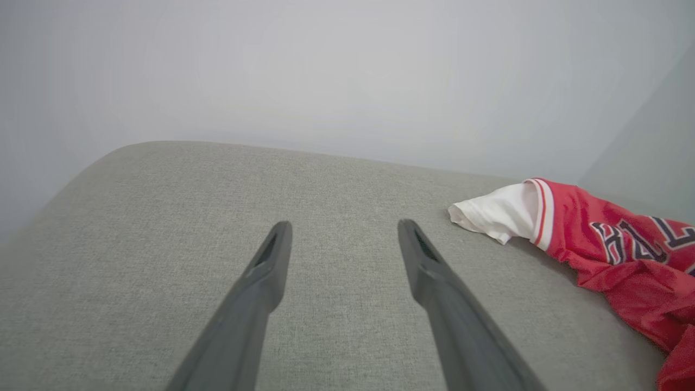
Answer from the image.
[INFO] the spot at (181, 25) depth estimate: 43.0cm
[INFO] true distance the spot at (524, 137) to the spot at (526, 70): 15.7cm
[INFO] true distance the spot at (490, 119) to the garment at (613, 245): 37.3cm
